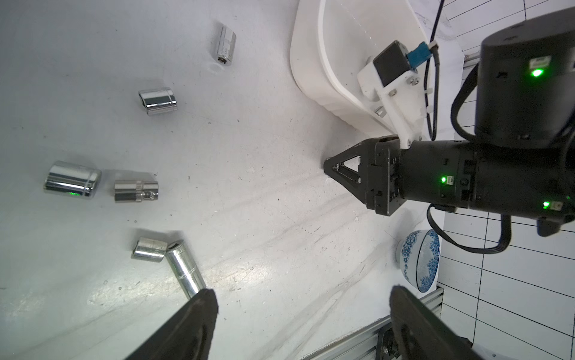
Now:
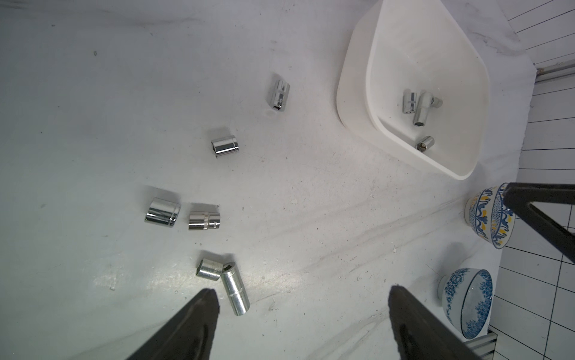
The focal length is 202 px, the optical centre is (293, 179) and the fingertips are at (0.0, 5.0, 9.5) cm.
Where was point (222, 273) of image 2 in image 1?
[166, 253]
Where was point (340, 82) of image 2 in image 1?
[293, 39]
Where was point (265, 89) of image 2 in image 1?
[206, 38]
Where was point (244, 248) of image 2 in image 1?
[194, 224]
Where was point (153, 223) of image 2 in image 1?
[59, 194]
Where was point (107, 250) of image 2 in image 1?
out of view
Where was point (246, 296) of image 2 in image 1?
[200, 277]
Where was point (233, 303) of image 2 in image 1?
[184, 285]
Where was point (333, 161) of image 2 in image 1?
[291, 127]
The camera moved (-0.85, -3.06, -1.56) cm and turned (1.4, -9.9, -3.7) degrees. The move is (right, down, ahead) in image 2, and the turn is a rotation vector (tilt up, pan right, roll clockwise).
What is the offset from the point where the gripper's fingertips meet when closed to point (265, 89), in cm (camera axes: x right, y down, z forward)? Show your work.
In image 1: (206, 38)
Lens distortion: small
Corrected for the turn = (206, 38) rotated by (-1.4, 9.9, 3.7) degrees = (254, 48)
Disparity in y = 48 - 89 = -41 px
Pixels from centre = 48 - 179 = -131 px
Depth = (focal length * move down - pixels from centre * move ahead) / disparity = (202 * (-3.06) - (-131) * (-1.56)) / (-41) = (-618.12 - 204.36) / (-41) = -822.48 / (-41) = 20.1 cm
Right of the camera ~ -2.8 cm
Down from the camera ~ -8.4 cm
Offset = (right, down, depth) - fingertips = (-2.8, -8.4, 20.1) - (0.0, 5.0, 9.5) = (-2.8, -13.4, 10.6) cm
Is that point where the fingertips would close? no
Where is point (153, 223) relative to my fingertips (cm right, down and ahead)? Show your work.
In image 1: (59, 194)
Lens distortion: small
Corrected for the turn = (59, 194) rotated by (-1.4, 9.9, 3.7) degrees = (127, 184)
Disparity in y = 184 - 223 = -39 px
Pixels from centre = 184 - 179 = 5 px
Depth = (focal length * move down - pixels from centre * move ahead) / disparity = (202 * (-3.06) - 5 * (-1.56)) / (-39) = (-618.12 - (-7.8)) / (-39) = -610.32 / (-39) = 15.6 cm
Right of the camera ~ -10.9 cm
Down from the camera ~ 3.2 cm
Offset = (right, down, depth) - fingertips = (-10.9, 3.2, 15.6) - (0.0, 5.0, 9.5) = (-10.9, -1.8, 6.1) cm
Is that point where the fingertips would close? no
